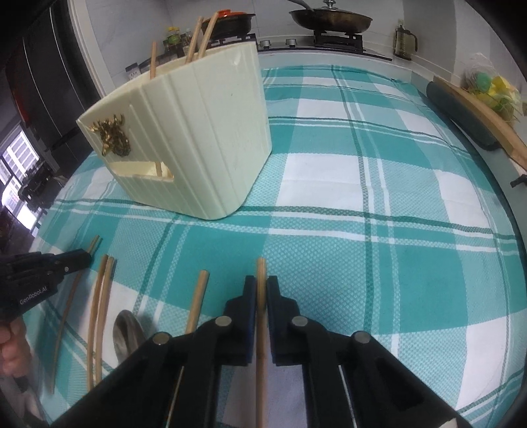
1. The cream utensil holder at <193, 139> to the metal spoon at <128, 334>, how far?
~5.2 inches.
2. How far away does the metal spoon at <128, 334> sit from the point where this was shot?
~3.9 inches.
